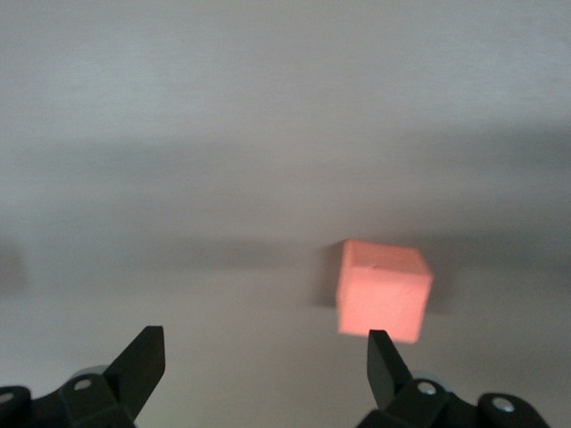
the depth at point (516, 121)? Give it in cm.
27.0
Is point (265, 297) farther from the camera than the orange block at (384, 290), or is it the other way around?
point (265, 297)
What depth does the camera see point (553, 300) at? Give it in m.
0.310
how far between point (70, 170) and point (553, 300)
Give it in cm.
46.4
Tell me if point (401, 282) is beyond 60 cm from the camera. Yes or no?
no
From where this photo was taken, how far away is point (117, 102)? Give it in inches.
11.9
